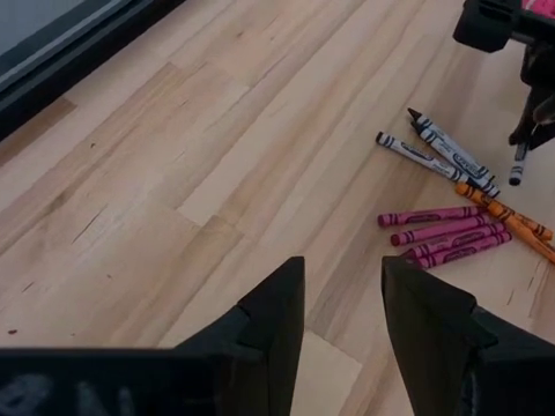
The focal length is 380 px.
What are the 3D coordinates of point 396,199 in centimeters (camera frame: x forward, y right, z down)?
(28.2, 9.2, -0.7)

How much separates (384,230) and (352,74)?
15.3 cm

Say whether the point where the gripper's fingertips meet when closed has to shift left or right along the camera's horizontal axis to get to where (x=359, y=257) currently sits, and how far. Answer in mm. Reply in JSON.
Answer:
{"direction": "right", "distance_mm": 36}

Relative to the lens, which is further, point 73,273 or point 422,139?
point 422,139

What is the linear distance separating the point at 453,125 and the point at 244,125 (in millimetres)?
182

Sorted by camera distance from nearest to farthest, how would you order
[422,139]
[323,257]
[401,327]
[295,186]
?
[401,327]
[323,257]
[295,186]
[422,139]

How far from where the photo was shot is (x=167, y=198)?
0.894 ft

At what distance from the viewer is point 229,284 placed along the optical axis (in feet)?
0.812

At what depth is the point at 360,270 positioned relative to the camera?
0.255 metres

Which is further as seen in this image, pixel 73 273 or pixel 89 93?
pixel 89 93

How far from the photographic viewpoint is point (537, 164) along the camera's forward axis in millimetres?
304

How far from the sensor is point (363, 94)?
32.6 cm

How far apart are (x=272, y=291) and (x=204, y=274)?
0.581 feet

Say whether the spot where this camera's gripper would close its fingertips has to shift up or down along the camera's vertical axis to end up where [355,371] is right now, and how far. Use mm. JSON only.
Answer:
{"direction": "down", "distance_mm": 81}

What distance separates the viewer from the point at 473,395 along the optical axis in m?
0.057

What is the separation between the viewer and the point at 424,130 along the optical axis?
11.99 inches

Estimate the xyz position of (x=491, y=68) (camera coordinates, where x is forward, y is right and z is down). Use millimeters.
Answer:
(352, 213, -139)

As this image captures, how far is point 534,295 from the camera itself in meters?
0.253

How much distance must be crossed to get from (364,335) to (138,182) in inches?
7.43

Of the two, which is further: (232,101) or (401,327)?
(232,101)

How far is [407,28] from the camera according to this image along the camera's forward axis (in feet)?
1.210

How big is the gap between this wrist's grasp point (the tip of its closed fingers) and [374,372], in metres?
0.150

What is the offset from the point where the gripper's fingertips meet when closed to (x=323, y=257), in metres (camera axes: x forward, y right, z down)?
(0.151, 0.011, 0.014)

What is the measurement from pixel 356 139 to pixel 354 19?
5.83 inches

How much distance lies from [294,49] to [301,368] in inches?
10.65

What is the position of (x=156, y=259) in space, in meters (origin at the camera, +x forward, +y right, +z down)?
(0.253, -0.078, 0.034)

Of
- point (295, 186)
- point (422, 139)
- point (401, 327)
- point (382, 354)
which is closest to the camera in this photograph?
point (401, 327)
